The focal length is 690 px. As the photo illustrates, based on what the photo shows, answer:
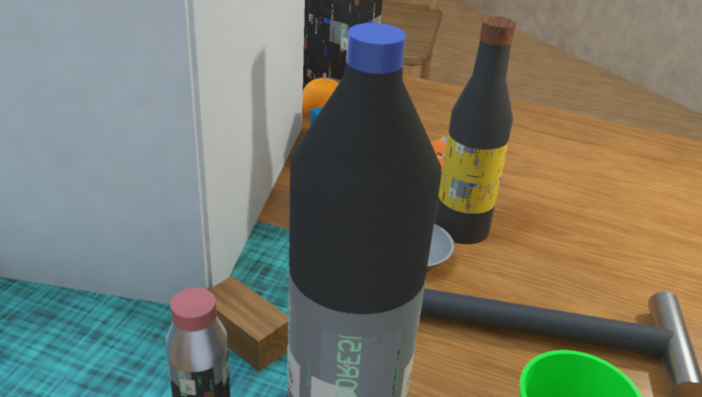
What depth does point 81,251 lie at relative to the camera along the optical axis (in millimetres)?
609

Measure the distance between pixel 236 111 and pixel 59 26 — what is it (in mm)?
164

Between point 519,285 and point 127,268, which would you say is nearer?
point 127,268

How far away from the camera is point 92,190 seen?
1.867 feet

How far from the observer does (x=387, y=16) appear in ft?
6.58

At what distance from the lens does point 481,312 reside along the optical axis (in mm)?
611

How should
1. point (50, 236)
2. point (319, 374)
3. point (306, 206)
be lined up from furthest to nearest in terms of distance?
1. point (50, 236)
2. point (319, 374)
3. point (306, 206)

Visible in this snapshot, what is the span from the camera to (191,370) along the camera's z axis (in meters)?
0.48

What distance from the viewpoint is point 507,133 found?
0.67m

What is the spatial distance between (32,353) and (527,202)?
1.760ft

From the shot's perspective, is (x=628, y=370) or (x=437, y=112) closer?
(x=628, y=370)

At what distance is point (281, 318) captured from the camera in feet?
1.87

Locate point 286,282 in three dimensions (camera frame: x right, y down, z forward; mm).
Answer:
(-61, 80, 661)

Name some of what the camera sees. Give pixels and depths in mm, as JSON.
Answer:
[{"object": "bottle", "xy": [478, 139], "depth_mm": 660}, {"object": "block", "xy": [251, 323], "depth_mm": 563}, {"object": "hammer", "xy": [586, 330], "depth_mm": 600}]

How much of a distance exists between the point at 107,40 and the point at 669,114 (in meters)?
2.57

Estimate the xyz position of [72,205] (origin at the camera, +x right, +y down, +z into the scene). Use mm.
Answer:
(-234, 6, 581)

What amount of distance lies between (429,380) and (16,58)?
1.334 feet

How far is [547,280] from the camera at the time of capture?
68.8 cm
